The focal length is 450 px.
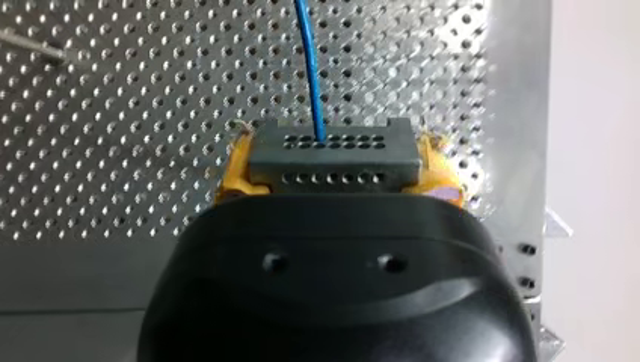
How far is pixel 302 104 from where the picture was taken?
38.6cm

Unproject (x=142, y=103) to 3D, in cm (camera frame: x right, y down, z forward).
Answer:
(-15.0, -7.0, 38.5)

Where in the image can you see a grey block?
(335,154)

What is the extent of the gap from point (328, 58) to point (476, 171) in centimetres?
16.1

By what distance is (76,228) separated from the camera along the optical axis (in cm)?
39.7

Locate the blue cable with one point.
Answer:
[310, 68]

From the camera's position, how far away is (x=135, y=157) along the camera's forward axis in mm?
391

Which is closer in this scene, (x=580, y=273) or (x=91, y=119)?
(x=91, y=119)

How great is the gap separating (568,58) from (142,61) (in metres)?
0.363

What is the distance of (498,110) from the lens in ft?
1.274

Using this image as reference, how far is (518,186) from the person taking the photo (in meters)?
0.396

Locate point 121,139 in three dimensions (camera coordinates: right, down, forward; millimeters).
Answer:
(-169, -40, 389)

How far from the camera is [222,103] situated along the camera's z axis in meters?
0.385

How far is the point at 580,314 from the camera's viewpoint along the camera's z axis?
0.434 metres

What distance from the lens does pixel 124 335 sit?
1.337 feet

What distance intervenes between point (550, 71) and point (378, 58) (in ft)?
0.491

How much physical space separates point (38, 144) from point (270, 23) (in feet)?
0.734
